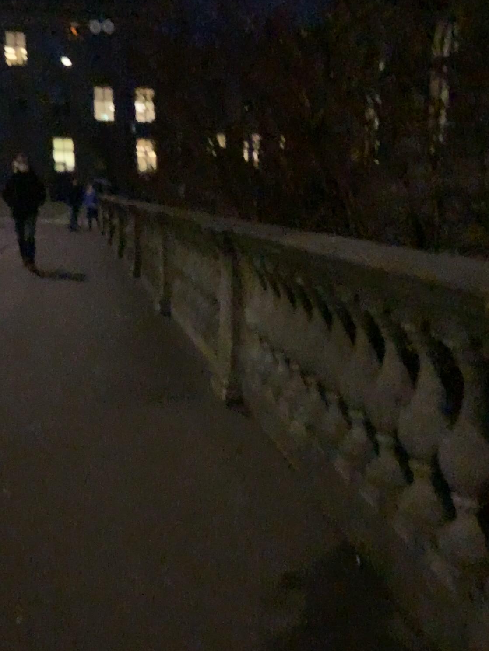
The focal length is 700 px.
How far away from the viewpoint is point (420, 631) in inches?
79.6

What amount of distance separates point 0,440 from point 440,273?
8.92 ft

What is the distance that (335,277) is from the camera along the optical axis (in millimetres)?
2593

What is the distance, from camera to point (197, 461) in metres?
3.46

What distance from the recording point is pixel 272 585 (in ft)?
7.81

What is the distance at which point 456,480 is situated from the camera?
206 centimetres

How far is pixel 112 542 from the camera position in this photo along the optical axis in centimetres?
268

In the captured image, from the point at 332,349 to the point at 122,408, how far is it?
1746 mm

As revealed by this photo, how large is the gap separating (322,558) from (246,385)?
1737 millimetres

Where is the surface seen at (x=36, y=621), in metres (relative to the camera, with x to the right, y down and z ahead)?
(-0.65, 0.93, 2.18)

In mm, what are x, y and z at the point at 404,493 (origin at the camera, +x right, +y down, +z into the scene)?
(528, 557, 2342)

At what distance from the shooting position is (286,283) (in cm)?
344

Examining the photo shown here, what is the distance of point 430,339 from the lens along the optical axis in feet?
6.91

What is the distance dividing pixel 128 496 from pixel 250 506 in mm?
544

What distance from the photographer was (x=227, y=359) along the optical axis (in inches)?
177

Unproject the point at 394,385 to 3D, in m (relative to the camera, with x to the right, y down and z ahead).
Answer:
(0.51, 0.20, 2.40)
